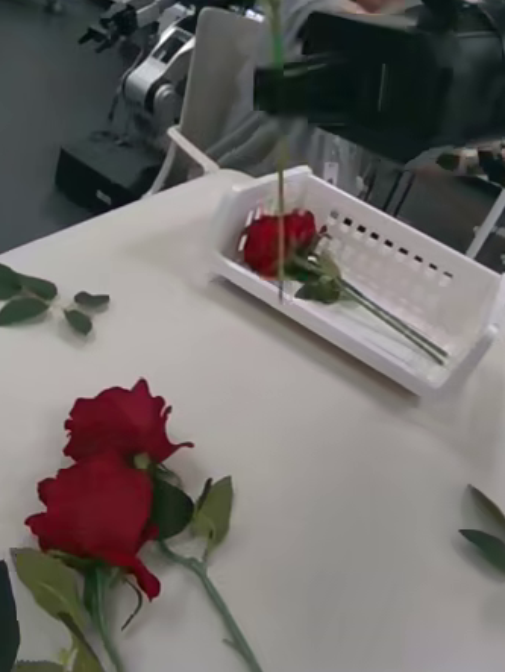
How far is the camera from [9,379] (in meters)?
0.521

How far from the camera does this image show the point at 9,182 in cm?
237.4

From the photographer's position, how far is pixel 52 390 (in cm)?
52.8

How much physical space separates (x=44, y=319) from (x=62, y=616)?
1.000 feet

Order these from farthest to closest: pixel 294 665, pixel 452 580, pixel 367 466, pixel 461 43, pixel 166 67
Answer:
pixel 166 67, pixel 367 466, pixel 452 580, pixel 294 665, pixel 461 43

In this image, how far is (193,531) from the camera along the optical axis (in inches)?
18.16

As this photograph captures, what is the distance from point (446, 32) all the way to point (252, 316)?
477mm

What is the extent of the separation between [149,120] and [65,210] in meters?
0.486

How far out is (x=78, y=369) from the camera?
1.835ft

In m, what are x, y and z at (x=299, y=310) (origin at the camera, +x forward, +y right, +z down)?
(0.720, 0.057, -0.032)

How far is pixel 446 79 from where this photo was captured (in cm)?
28.6

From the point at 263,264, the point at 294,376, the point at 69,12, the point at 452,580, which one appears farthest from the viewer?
the point at 69,12

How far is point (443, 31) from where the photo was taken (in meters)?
0.294

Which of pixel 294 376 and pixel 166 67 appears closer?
pixel 294 376

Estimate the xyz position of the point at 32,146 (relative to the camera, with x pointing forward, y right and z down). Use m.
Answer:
(2.718, -1.015, -0.879)

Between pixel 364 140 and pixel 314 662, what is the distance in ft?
1.114

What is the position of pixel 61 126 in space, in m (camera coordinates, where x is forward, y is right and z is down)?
(3.016, -0.984, -1.081)

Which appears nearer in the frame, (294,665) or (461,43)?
(461,43)

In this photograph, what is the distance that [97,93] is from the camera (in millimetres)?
3676

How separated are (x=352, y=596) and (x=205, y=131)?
4.244 feet

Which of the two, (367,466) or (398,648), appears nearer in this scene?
(398,648)

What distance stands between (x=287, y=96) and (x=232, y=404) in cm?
35.7

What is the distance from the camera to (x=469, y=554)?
1.775 feet
